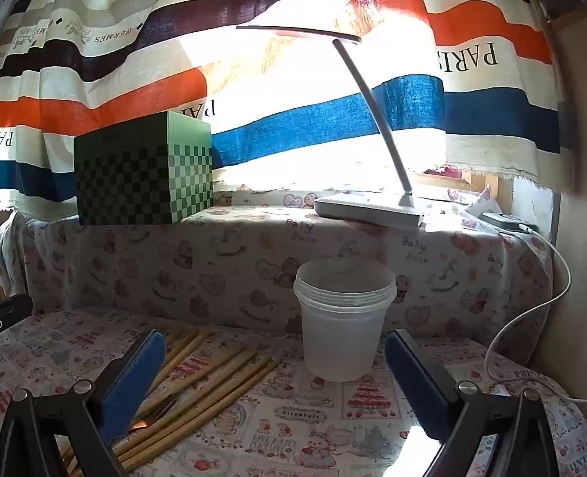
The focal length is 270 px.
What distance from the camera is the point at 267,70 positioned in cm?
35.9

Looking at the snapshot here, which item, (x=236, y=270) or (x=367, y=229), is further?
(x=236, y=270)

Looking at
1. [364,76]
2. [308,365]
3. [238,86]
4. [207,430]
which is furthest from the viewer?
[238,86]

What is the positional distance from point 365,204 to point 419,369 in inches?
9.13

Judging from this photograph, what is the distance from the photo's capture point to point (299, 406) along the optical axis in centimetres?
20.0

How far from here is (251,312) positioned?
1.052ft

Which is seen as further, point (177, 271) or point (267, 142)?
point (267, 142)

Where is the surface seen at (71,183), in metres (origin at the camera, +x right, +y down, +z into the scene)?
(-0.389, -0.105, 0.337)

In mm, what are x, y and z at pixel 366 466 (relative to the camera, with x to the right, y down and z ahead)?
(56, 161, 131)

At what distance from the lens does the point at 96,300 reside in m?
0.343

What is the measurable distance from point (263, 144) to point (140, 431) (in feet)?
1.291

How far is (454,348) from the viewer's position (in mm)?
266

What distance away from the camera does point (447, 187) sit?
40.3cm

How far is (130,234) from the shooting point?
309mm

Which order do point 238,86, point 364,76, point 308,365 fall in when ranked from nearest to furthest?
point 308,365
point 364,76
point 238,86

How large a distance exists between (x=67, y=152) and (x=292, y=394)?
0.507m

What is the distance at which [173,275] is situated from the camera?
1.043 feet

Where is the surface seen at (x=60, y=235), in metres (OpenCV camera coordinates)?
(-0.400, -0.013, 0.326)

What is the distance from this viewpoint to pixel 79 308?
337 mm

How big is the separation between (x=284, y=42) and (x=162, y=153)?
26.1 centimetres

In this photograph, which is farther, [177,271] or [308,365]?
[177,271]

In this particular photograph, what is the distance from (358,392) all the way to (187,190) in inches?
11.89

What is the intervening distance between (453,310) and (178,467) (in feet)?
1.125
